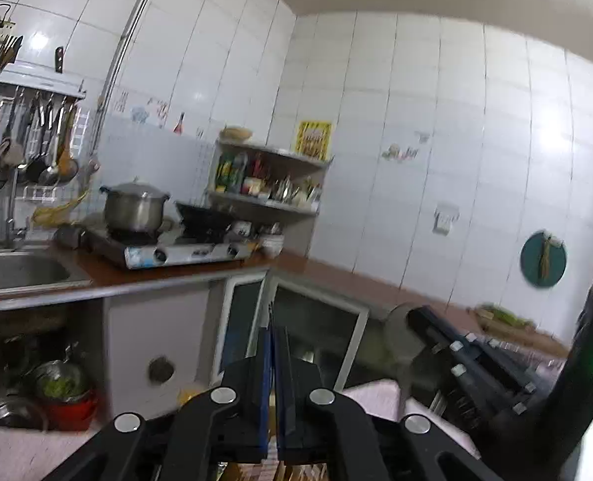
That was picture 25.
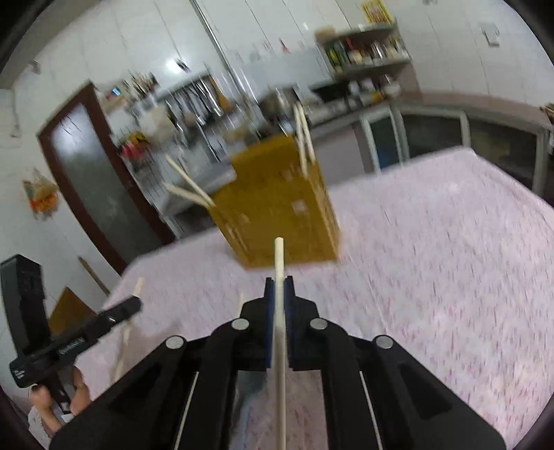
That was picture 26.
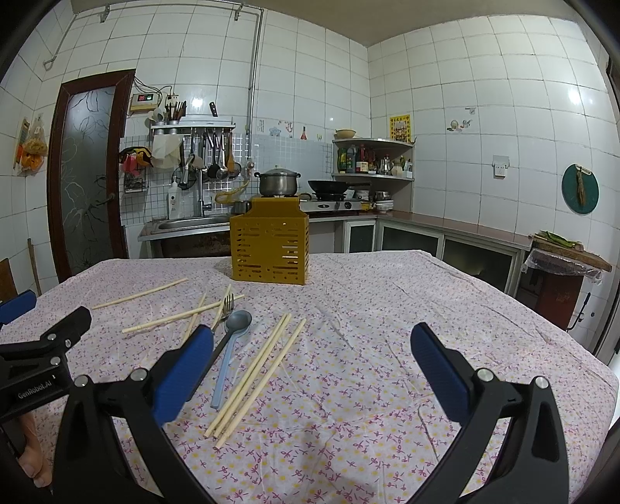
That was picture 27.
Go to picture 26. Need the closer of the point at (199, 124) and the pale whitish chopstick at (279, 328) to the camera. the pale whitish chopstick at (279, 328)
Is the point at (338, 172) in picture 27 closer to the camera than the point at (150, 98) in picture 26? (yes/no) no
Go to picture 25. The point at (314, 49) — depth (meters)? roughly 2.06 metres
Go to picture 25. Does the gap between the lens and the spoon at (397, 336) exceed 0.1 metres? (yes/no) yes
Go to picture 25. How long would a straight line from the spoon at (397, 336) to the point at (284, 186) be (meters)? roughly 1.70 metres
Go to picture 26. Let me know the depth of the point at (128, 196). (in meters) roughly 1.26 metres
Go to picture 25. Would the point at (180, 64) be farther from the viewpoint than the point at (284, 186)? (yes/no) no
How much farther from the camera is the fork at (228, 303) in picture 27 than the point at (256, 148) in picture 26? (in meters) 0.07 metres
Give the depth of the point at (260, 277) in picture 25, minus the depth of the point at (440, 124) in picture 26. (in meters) 0.65 metres
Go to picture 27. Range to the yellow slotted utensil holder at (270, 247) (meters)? roughly 0.45 metres
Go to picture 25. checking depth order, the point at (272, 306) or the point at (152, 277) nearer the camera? the point at (152, 277)
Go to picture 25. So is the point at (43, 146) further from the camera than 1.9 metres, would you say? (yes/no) no
